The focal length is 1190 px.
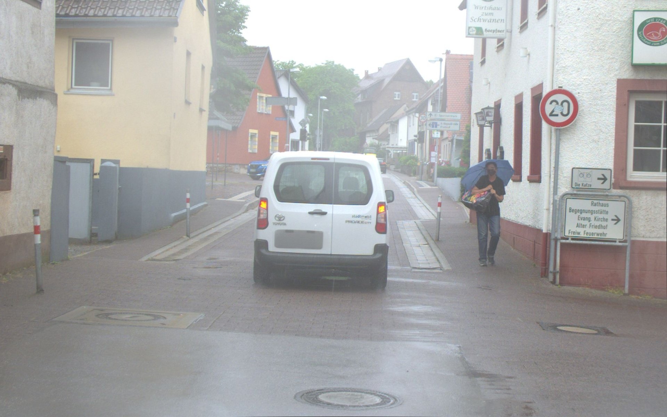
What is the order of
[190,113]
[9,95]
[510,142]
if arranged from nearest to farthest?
[9,95]
[510,142]
[190,113]

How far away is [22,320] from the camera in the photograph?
1157cm

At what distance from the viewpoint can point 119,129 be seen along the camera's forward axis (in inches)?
1024

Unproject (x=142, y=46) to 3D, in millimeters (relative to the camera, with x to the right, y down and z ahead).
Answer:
(-4106, -3411, 25934)

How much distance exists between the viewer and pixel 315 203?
49.1ft

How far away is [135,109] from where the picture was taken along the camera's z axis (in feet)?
85.3

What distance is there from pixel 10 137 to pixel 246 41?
35.8 meters

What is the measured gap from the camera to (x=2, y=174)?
47.8 ft

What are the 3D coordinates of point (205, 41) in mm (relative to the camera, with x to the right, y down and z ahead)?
(-3079, -3955, 29148)

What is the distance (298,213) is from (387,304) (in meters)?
1.69

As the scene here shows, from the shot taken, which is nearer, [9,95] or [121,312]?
[121,312]

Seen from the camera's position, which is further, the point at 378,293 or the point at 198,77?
the point at 198,77

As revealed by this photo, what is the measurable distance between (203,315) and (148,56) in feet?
46.0

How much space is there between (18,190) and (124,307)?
3.09 meters

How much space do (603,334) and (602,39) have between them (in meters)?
1.84

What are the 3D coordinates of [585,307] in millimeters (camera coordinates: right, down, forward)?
(1576, 636, 7370)

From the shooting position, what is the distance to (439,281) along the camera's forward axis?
680 inches

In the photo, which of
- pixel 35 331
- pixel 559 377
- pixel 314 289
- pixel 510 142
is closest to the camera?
pixel 559 377

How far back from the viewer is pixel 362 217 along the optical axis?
15.0 meters

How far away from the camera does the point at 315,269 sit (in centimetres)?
1487

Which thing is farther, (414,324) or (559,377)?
(414,324)

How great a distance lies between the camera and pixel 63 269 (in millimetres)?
16491

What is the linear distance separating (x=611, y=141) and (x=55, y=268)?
34.9ft
